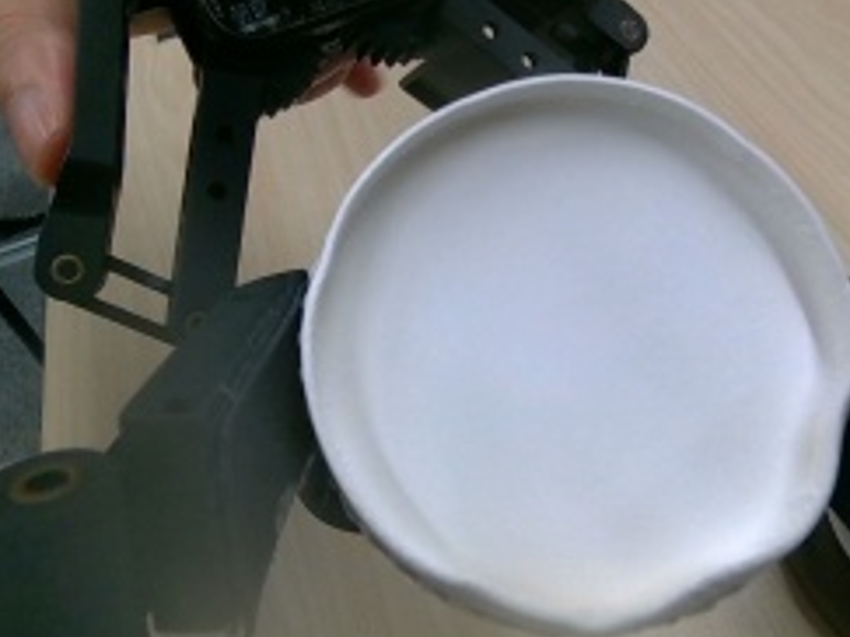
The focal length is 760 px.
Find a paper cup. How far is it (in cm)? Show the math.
Position in the image: (585, 337)
Opposite edges: (456, 105), (705, 602)
Size in the image = √((705 − 456)² + (602 − 105)²) = 556 px
True size ≈ 5.6 cm
Depth = focal length × true size / size in the image = 760 × 5.6 / 556 = 7.7 cm
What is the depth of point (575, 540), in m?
0.07
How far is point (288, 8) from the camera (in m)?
0.13
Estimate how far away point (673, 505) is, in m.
0.08
